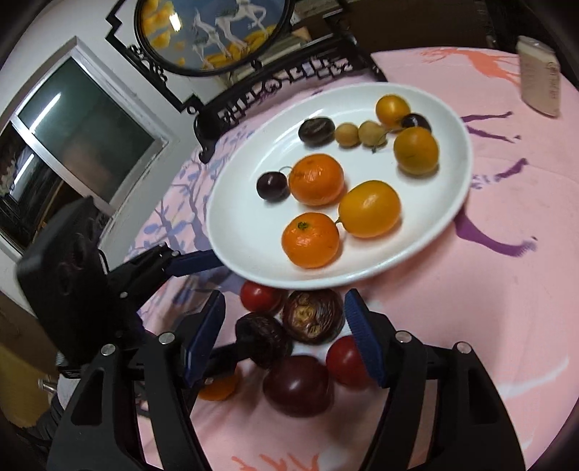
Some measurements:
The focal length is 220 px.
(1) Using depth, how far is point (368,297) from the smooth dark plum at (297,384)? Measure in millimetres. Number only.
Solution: 70
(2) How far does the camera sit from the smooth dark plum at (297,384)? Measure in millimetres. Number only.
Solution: 93
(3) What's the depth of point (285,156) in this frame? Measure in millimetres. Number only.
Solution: 257
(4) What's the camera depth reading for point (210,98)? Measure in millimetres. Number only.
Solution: 1172
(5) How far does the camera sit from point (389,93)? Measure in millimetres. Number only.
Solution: 190
